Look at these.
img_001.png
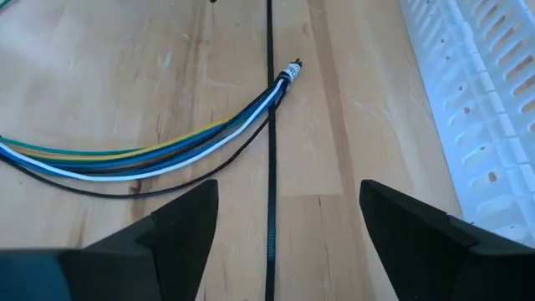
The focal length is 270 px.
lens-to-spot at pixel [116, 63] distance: 21.6cm.
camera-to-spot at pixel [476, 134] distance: 15.3cm.
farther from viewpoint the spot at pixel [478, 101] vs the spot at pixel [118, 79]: The spot at pixel [118, 79].
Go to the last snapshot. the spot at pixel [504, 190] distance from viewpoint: 13.3cm.
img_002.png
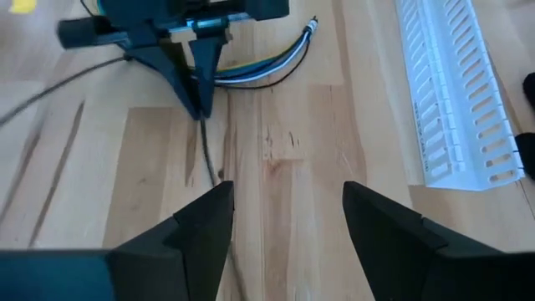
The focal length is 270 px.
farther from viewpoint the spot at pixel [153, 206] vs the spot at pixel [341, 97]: The spot at pixel [341, 97].
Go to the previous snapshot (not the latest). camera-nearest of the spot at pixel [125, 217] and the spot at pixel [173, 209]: The spot at pixel [173, 209].
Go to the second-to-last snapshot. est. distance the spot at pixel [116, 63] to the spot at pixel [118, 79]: 1.7cm.
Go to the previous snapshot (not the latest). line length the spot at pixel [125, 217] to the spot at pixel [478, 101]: 21.2cm.
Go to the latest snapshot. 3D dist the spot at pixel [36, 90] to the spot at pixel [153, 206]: 17.8cm.
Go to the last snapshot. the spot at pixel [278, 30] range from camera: 31.1cm.
